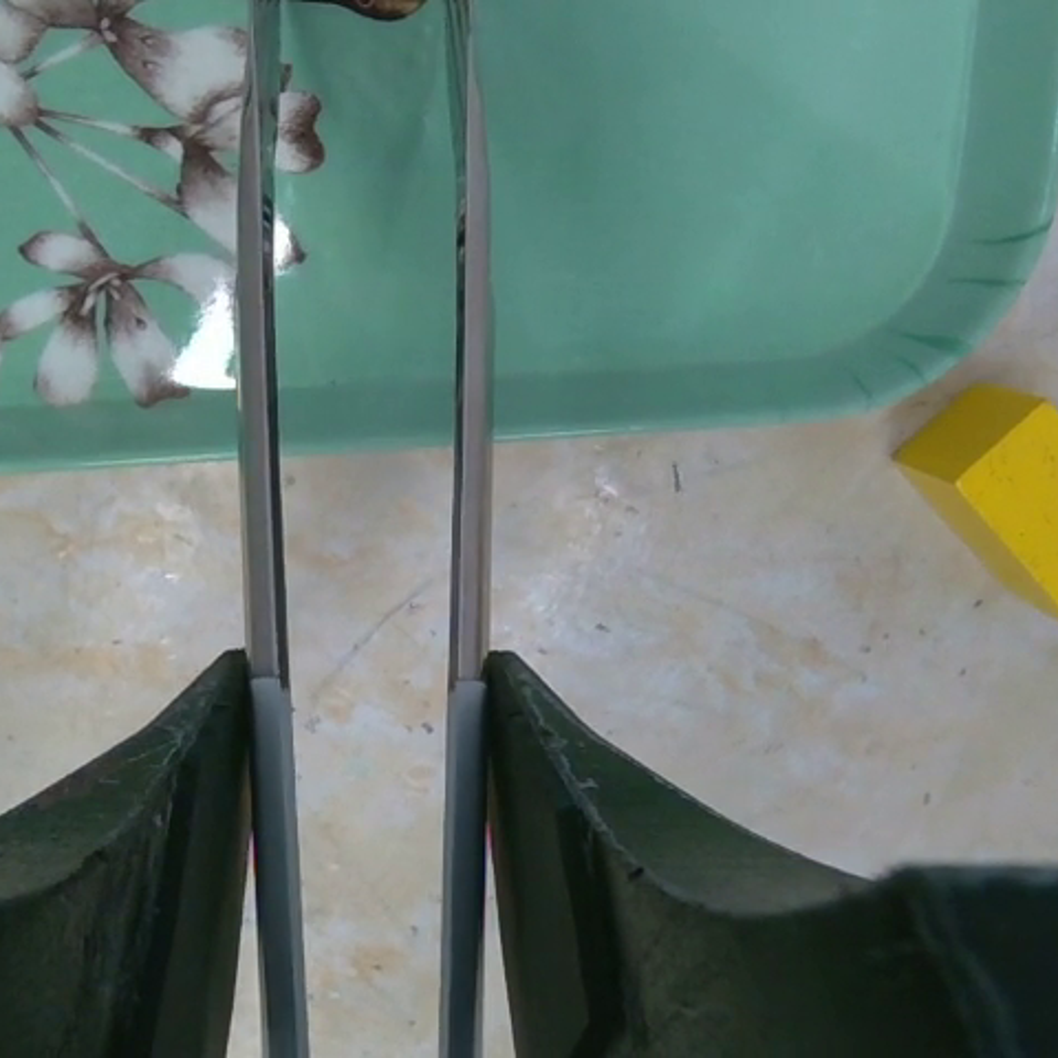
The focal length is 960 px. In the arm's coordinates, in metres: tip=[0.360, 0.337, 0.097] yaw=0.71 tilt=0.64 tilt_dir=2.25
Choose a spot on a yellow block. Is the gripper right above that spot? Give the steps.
Yellow block: at (999, 463)
Going straight down, the gripper lands at: (371, 547)
Error right in the image ~ 0.129 m
Error up in the image ~ 0.025 m
Image right, in the arm's axes = (cos(yaw), sin(yaw)) = (cos(0.71), sin(0.71)) = (0.758, 0.652)
Image up, in the arm's axes = (-sin(yaw), cos(yaw)) = (-0.652, 0.758)
Move = error right * image right + error up * image up = 0.129 * (0.758, 0.652) + 0.025 * (-0.652, 0.758) = (0.081, 0.103) m
New position = tip + move = (0.360, 0.337) + (0.081, 0.103) = (0.441, 0.440) m
Distance to move = sqrt(0.081**2 + 0.103**2) = 0.131 m
Lined up (within 0.02 m)? 0.131 >= 0.02, so no
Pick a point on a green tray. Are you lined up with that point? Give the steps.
Green tray: at (779, 164)
Going straight down, the gripper lands at: (371, 547)
Error right in the image ~ 0.084 m
Error up in the image ~ 0.084 m
Image right, in the arm's axes = (cos(yaw), sin(yaw)) = (cos(0.71), sin(0.71)) = (0.758, 0.652)
Image up, in the arm's axes = (-sin(yaw), cos(yaw)) = (-0.652, 0.758)
Move = error right * image right + error up * image up = 0.084 * (0.758, 0.652) + 0.084 * (-0.652, 0.758) = (0.009, 0.118) m
New position = tip + move = (0.360, 0.337) + (0.009, 0.118) = (0.369, 0.455) m
Distance to move = sqrt(0.009**2 + 0.118**2) = 0.118 m
Lined up (within 0.02 m)? 0.118 >= 0.02, so no
